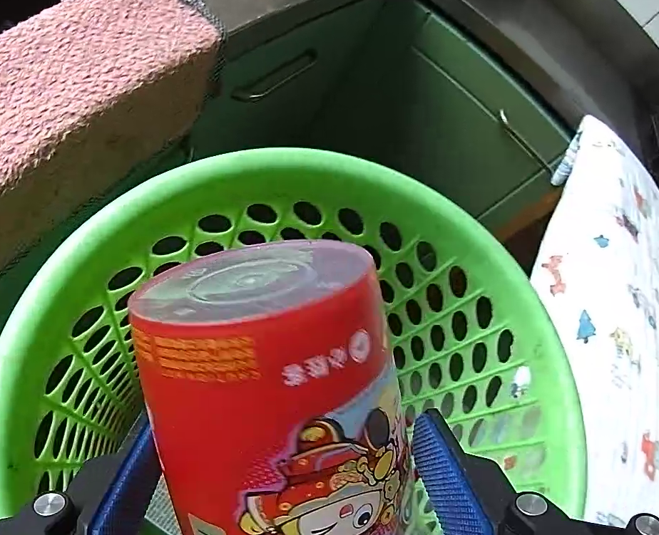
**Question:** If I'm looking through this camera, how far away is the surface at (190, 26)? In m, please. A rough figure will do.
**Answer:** 0.23m.

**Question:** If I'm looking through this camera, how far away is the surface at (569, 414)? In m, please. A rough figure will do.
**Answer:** 0.20m.

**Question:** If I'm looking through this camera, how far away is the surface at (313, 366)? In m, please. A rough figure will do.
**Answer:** 0.07m.

